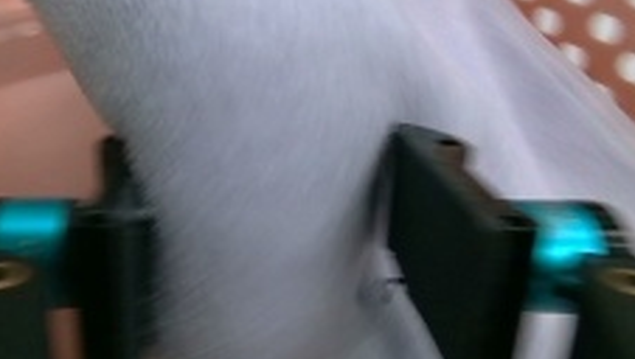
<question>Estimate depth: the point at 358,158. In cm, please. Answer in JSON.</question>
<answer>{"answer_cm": 10.7}</answer>
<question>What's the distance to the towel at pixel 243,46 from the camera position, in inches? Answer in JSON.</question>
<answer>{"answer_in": 3.5}</answer>
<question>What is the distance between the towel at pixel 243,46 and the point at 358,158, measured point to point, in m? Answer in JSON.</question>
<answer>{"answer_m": 0.031}</answer>
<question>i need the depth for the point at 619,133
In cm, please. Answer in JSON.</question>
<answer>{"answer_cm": 23.9}</answer>
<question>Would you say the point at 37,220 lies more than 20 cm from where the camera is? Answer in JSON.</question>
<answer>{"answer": false}</answer>
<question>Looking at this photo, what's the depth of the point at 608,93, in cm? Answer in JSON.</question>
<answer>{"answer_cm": 24.6}</answer>
